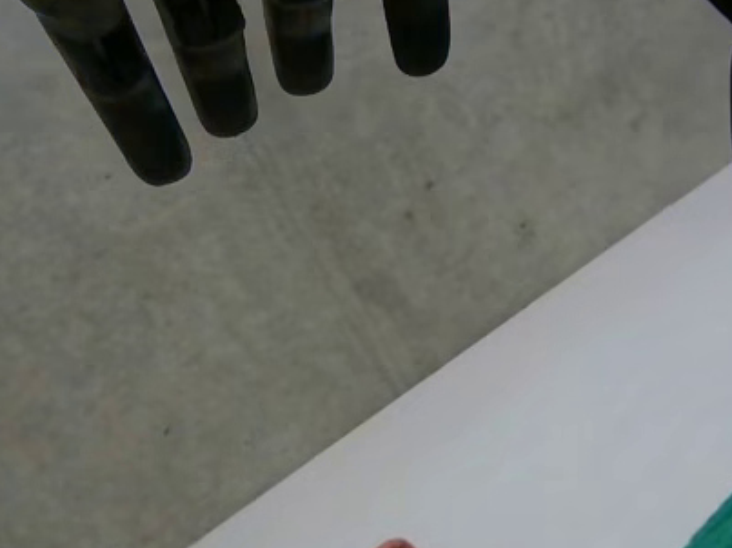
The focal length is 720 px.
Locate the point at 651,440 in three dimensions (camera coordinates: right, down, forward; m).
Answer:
(0.163, 0.095, 0.387)

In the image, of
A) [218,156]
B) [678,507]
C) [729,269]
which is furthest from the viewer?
[218,156]

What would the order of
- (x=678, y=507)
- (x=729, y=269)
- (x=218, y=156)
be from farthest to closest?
(x=218, y=156) > (x=729, y=269) > (x=678, y=507)

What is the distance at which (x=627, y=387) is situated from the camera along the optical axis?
1.514 feet

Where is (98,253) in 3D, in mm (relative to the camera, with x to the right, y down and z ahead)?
(-227, -16, 639)

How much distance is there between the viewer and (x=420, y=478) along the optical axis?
1.677ft

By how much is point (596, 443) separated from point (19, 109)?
20.72 inches

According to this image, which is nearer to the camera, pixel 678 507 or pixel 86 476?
pixel 678 507

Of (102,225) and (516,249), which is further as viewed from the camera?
(516,249)

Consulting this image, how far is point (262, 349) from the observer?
0.681 m

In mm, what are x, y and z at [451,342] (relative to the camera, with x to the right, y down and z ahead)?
(91, 72, 746)

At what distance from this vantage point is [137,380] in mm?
645

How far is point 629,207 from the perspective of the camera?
828 millimetres

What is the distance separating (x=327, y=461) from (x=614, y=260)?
1.219ft

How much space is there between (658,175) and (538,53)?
20.9cm

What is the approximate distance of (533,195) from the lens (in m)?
0.784

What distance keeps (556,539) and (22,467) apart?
1.530ft

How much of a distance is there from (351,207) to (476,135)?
0.532 ft

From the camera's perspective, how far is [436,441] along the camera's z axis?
0.557 meters

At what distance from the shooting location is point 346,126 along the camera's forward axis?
2.354 ft

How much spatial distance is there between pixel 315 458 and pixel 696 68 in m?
0.657

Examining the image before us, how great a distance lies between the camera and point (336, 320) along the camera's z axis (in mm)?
707

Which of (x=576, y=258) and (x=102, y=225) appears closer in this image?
(x=102, y=225)
